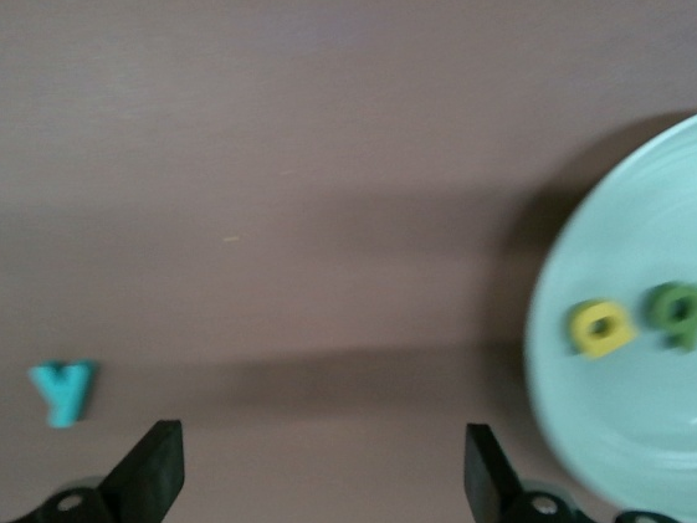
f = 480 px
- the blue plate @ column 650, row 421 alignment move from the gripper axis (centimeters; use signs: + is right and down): (15.7, 3.0)
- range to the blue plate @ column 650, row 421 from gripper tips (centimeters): 17.4
